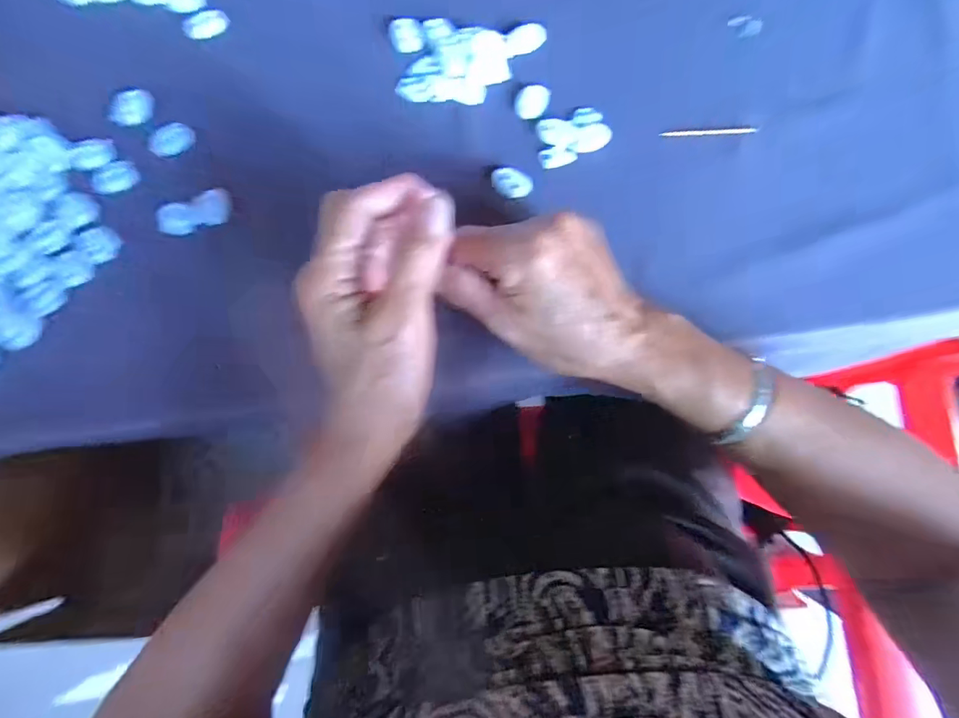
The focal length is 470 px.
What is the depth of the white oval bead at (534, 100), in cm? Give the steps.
Opposite edges: (513, 102), (549, 102)
Physical size ≈ 2.4 cm
Apparent size = 549 - 513 = 36 px
Depth = focal length × physical size / apparent size = 470 × 2.4 / 36 = 31.3 cm
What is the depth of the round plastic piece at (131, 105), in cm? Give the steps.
Opposite edges: (109, 107), (154, 107)
Physical size ≈ 3.0 cm
Apparent size = 154 - 109 = 45 px
Depth = focal length × physical size / apparent size = 470 × 3.0 / 45 = 31.3 cm
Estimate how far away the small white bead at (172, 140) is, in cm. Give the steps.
Opposite edges: (148, 140), (195, 140)
Physical size ≈ 3.1 cm
Apparent size = 195 - 148 = 47 px
Depth = focal length × physical size / apparent size = 470 × 3.1 / 47 = 31.0 cm
